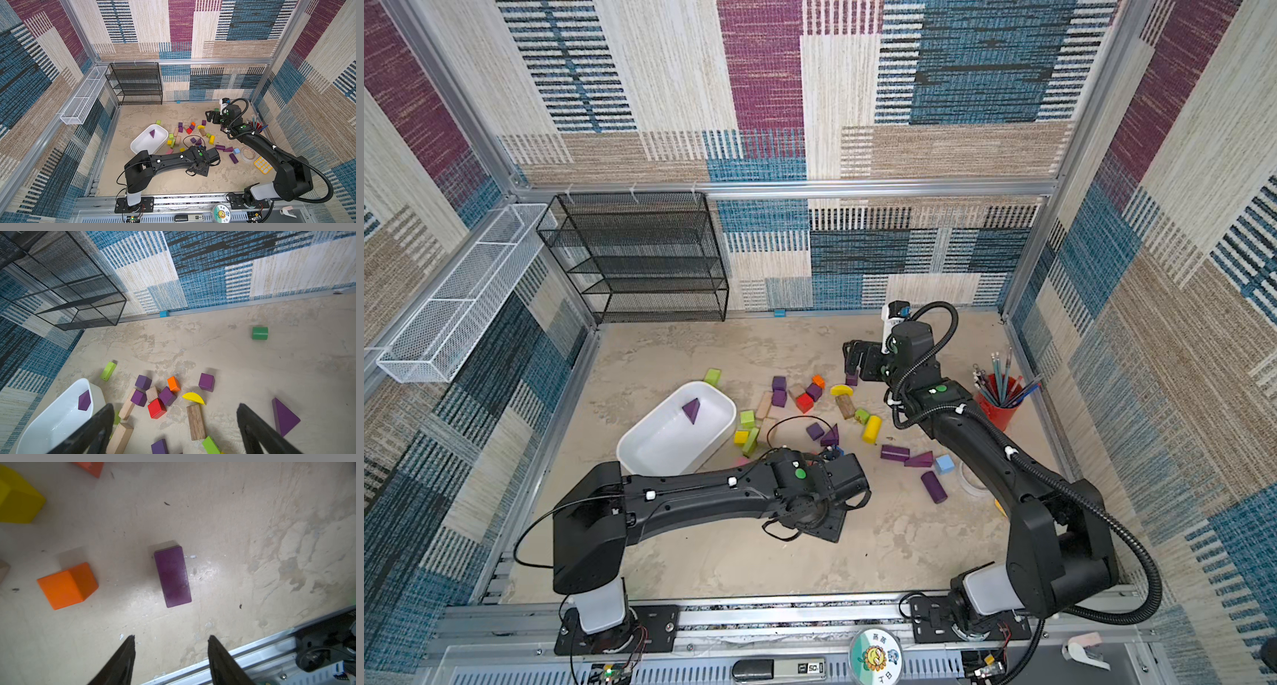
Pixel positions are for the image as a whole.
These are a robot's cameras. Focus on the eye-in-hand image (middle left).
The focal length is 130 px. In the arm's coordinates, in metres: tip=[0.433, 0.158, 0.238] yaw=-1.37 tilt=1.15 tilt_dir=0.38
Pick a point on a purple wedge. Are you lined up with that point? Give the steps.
Purple wedge: at (285, 417)
Spot straight below the gripper: (215, 433)
Gap right in the image ≈ 0.123 m
Gap up in the image ≈ 0.018 m
Image right, in the arm's axes = (cos(yaw), sin(yaw)) = (cos(-1.37), sin(-1.37)) = (0.199, -0.980)
Image up, in the arm's axes = (-sin(yaw), cos(yaw)) = (0.980, 0.199)
Move = gap right × image right + gap up × image up = 0.123 × (0.199, -0.980) + 0.018 × (0.980, 0.199) = (0.042, -0.117) m
New position = tip + move = (0.433, 0.158) + (0.042, -0.117) = (0.475, 0.041) m
Length of the move = √(0.042² + (-0.117)²) = 0.124 m
Lined up (within 0.02 m)? 0.124 ≥ 0.02, so no
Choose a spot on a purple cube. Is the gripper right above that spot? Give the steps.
Purple cube: at (205, 381)
Spot straight below the gripper: (215, 433)
Gap right in the image ≈ 0.000 m
Gap up in the image ≈ 0.089 m
Image right, in the arm's axes = (cos(yaw), sin(yaw)) = (cos(-1.37), sin(-1.37)) = (0.199, -0.980)
Image up, in the arm's axes = (-sin(yaw), cos(yaw)) = (0.980, 0.199)
Move = gap right × image right + gap up × image up = 0.000 × (0.199, -0.980) + 0.089 × (0.980, 0.199) = (0.087, 0.018) m
New position = tip + move = (0.433, 0.158) + (0.087, 0.018) = (0.520, 0.176) m
Length of the move = √(0.087² + 0.018²) = 0.089 m
Lined up (within 0.02 m)? 0.089 ≥ 0.02, so no
